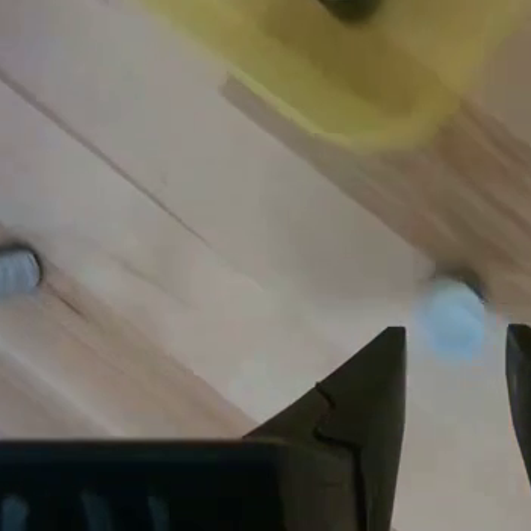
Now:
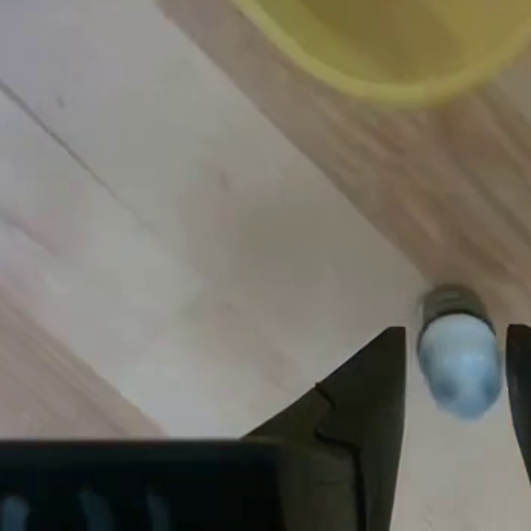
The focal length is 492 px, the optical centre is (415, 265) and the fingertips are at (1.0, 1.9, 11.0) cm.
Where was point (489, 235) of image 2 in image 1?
[495, 232]
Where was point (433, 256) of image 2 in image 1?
[446, 251]
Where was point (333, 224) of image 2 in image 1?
[365, 238]
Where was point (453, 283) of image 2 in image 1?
[461, 269]
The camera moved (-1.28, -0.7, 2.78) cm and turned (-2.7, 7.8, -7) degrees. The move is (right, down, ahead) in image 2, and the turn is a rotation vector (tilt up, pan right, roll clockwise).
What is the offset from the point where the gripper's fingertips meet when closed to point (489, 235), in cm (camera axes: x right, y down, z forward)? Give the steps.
Match in image 1: (495, 232)
Lens distortion: small
With the camera's turn undone = (495, 232) rotated by (2.7, -7.8, 7) degrees = (432, 215)
Parallax in x = 432 - 489 = -57 px
Pixels from centre = 432 - 415 = 17 px
Depth = (focal length * move right - pixels from centre * move ahead) / parallax = (492 * (-1.28) - 17 * 2.78) / (-57) = (-629.76 - 47.26) / (-57) = -677.02 / (-57) = 11.9 cm
Right of the camera = (x - centre x) * depth / focal length = (489 - 415) * 11.9 / 492 = 1.8 cm
Down from the camera = (y - centre y) * depth / focal length = (235 - 265) * 11.9 / 492 = -0.7 cm
From the fingertips = (right, down, depth) - fingertips = (1.8, -0.7, 11.9) - (1.0, 1.9, 11.0) = (0.8, -2.6, 0.9) cm
Between the fingers? no
